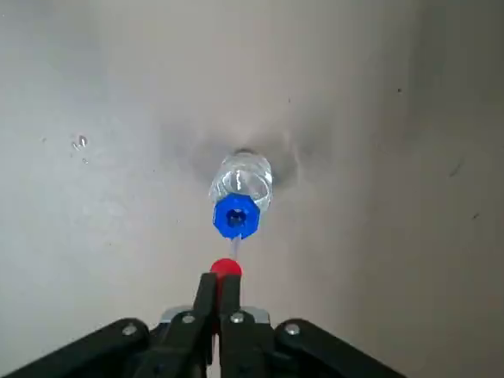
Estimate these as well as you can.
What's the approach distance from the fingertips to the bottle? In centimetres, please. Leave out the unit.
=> 11
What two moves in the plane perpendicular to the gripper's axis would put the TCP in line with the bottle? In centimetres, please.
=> 1 right and 3 up
